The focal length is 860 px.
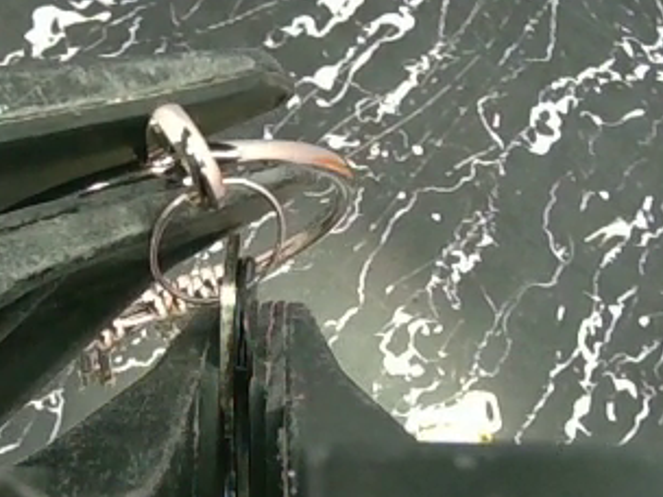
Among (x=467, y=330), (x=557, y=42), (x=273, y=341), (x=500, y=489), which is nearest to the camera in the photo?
(x=500, y=489)

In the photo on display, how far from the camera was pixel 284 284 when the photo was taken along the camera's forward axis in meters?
0.54

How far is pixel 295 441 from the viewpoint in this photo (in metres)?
0.08

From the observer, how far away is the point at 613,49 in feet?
2.11

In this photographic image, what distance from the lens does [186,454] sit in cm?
8.1

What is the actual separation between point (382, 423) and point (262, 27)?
1.738 ft

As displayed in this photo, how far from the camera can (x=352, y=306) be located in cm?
54.1

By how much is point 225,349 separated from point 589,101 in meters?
0.56

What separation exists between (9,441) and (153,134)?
41.7cm

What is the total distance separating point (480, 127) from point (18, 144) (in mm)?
523

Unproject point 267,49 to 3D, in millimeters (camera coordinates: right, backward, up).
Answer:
(-45, -585, 137)

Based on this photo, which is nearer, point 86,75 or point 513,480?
point 513,480

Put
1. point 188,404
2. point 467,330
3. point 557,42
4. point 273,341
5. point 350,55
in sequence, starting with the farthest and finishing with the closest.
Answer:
point 557,42, point 350,55, point 467,330, point 273,341, point 188,404

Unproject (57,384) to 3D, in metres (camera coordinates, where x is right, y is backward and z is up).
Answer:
(-0.158, -0.490, -0.078)

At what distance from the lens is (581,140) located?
2.014ft

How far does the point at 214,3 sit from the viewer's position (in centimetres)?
58.7

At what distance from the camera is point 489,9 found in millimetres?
633

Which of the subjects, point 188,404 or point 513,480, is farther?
point 188,404

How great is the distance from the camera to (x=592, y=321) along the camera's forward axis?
572mm

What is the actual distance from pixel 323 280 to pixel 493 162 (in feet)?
0.49

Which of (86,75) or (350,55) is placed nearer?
(86,75)

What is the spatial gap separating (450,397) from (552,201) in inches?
6.21

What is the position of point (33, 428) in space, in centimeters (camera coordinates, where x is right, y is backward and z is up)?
(-16.9, -48.1, -10.2)
